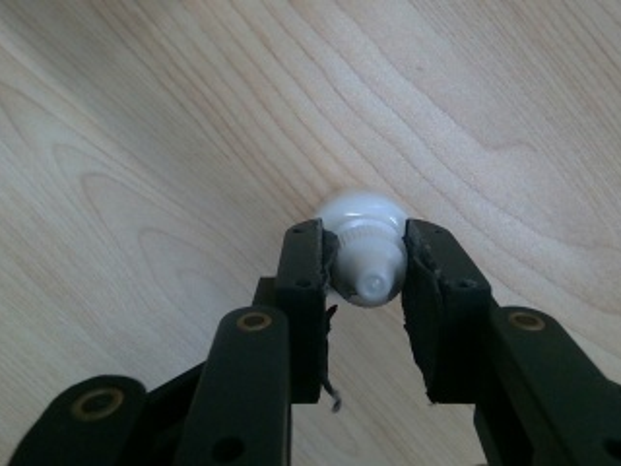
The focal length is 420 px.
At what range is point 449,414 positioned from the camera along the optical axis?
6.69 inches

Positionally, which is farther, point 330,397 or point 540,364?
point 330,397

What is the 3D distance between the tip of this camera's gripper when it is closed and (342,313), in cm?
5.9

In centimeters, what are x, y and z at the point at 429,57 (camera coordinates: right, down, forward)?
(4.3, -6.4, 15.0)

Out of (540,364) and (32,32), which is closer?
(540,364)

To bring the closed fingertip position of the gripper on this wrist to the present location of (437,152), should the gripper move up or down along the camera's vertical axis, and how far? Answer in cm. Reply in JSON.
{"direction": "up", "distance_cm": 3.9}

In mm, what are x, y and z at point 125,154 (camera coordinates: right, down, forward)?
(-70, -30, 163)

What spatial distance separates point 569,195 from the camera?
154 millimetres

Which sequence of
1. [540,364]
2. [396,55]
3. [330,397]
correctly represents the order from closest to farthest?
[540,364], [396,55], [330,397]

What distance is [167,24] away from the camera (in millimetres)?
155

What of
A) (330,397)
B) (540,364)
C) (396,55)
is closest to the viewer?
(540,364)

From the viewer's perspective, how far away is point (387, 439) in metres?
0.17

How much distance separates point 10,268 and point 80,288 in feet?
0.10

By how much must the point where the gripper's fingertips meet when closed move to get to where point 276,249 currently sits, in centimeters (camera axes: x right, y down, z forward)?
(-2.7, -0.2, 5.2)

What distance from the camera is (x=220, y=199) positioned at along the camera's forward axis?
0.16 metres

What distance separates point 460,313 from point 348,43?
113 mm

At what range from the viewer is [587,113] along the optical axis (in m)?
0.15

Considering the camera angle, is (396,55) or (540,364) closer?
(540,364)

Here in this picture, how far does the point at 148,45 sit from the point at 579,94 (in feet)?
0.52

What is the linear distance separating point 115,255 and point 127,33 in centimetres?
8.3

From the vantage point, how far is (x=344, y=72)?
0.503 feet

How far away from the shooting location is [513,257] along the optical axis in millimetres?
159

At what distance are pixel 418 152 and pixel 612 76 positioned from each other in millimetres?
75

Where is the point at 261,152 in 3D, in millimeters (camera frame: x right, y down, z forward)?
(-18, -30, 159)

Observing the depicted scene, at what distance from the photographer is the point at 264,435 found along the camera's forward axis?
0.165 feet

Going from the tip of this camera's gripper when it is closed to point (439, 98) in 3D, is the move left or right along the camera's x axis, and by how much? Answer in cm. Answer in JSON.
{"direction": "right", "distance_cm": 3.3}

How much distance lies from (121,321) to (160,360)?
2.2 cm
